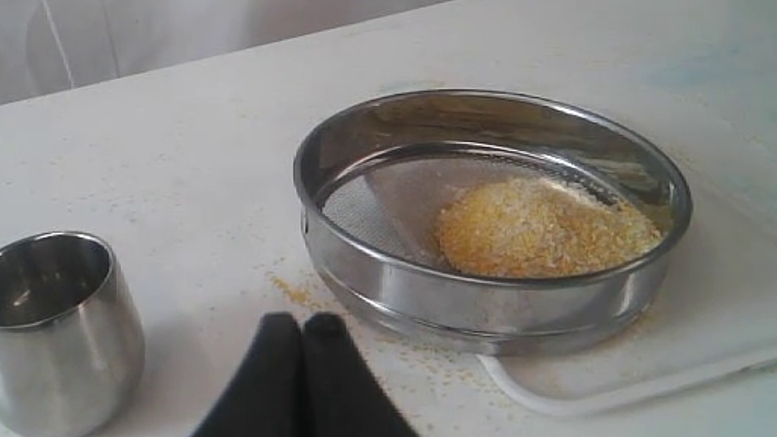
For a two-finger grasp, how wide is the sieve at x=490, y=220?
18.0 centimetres

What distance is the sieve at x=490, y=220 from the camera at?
45.0 centimetres

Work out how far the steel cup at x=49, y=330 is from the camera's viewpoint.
30.6 centimetres

